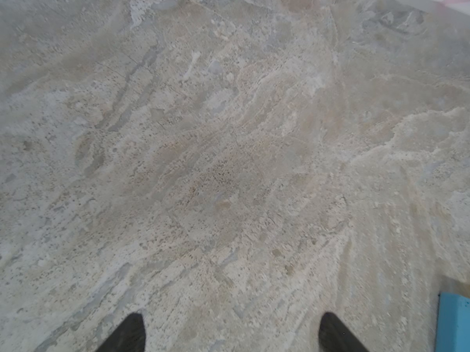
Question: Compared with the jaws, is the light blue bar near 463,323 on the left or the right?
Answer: That's right.

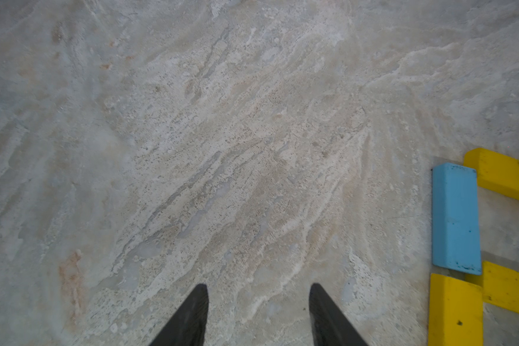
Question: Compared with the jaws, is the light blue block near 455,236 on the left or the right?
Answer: That's right.

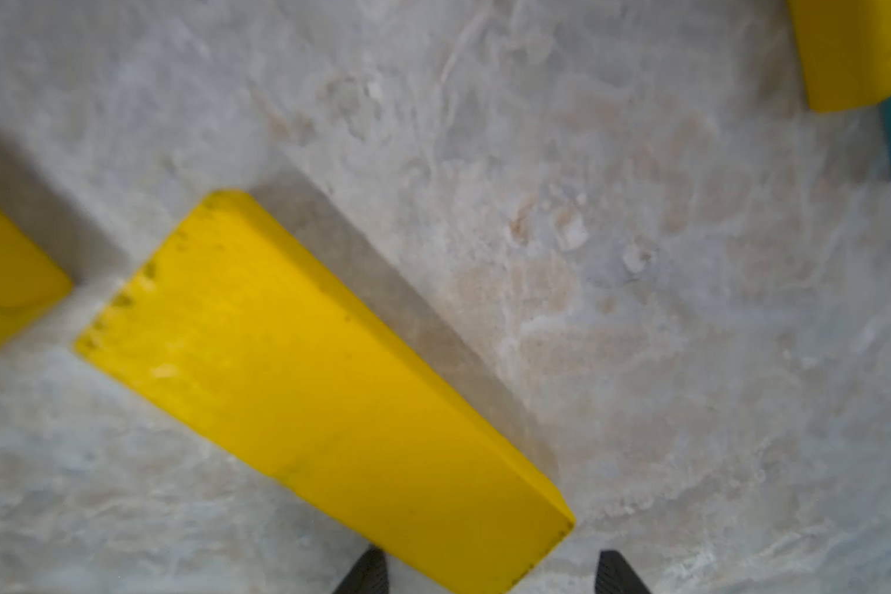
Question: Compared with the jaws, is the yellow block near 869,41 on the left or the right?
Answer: That's right.

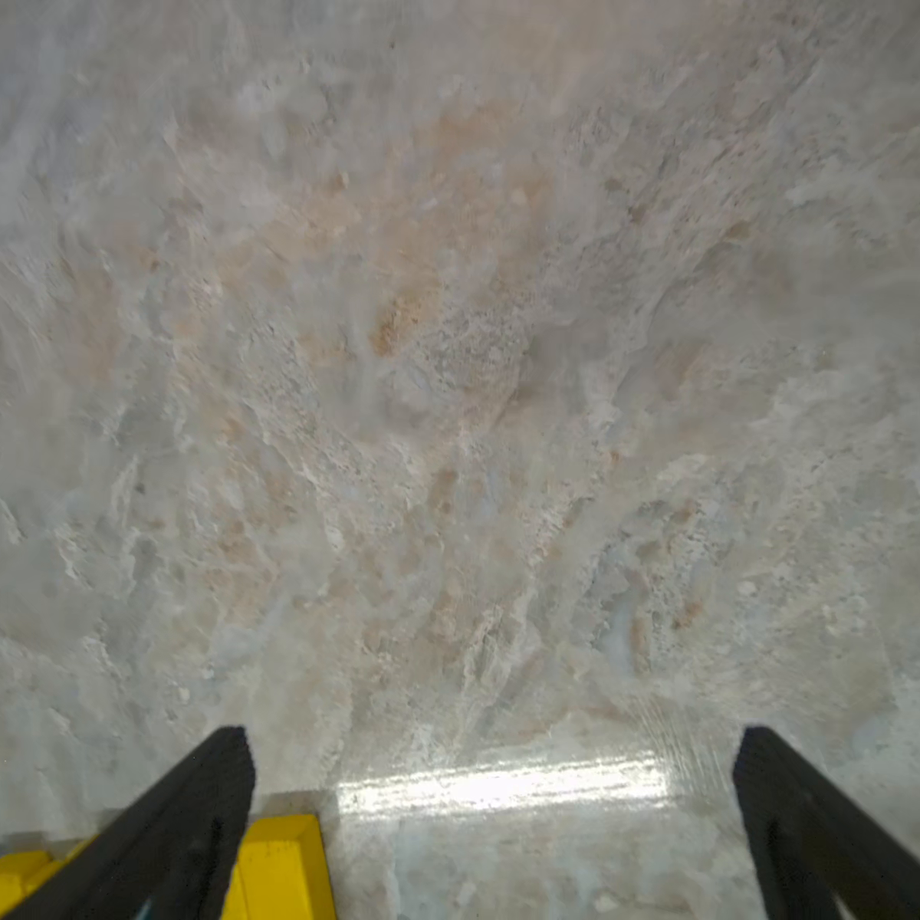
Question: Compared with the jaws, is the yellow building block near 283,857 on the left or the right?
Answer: That's left.

